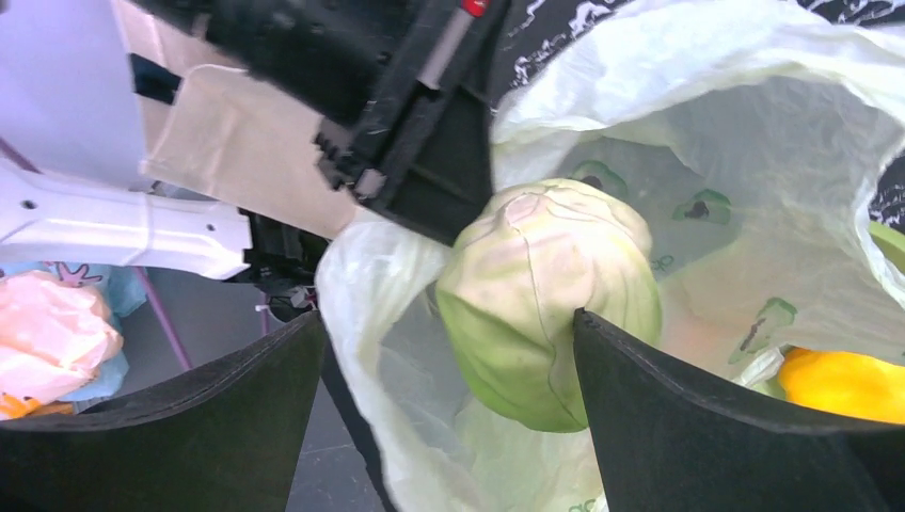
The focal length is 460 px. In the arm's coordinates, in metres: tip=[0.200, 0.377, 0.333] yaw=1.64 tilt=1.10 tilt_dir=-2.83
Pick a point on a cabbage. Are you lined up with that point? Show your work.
Cabbage: pixel (551, 253)
Going straight down, the gripper lands at: (464, 321)
Error right in the image ≈ 0.031 m
Error up in the image ≈ 0.022 m
Image right, in the arm's axes = (cos(yaw), sin(yaw)) = (cos(1.64), sin(1.64)) = (-0.069, 0.998)
Image up, in the arm's axes = (-sin(yaw), cos(yaw)) = (-0.998, -0.069)
Move = error right × image right + error up × image up = 0.031 × (-0.069, 0.998) + 0.022 × (-0.998, -0.069) = (-0.024, 0.029) m
Goal = tip + move = (0.200, 0.377) + (-0.024, 0.029) = (0.176, 0.406) m
Length of the move = √((-0.024)² + 0.029²) = 0.038 m
Lined up (within 0.02 m)? 0.038 ≥ 0.02, so no
